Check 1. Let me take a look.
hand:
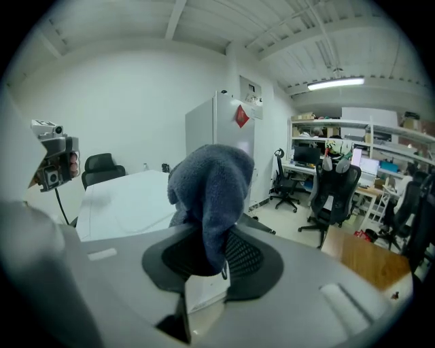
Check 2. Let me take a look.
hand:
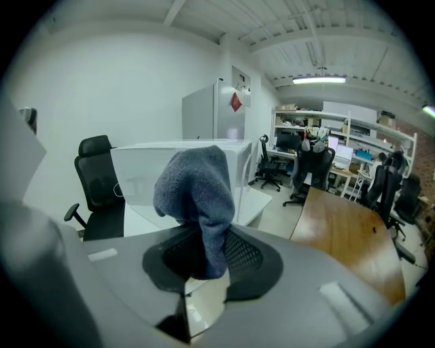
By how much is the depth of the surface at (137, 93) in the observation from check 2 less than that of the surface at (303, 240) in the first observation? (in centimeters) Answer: 21.9 cm
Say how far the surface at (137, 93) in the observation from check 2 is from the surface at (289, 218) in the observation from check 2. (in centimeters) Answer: 251.8 cm
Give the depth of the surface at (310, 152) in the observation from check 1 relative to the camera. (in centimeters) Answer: 176.0 cm
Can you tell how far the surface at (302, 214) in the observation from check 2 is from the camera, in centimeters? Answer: 36.5 cm
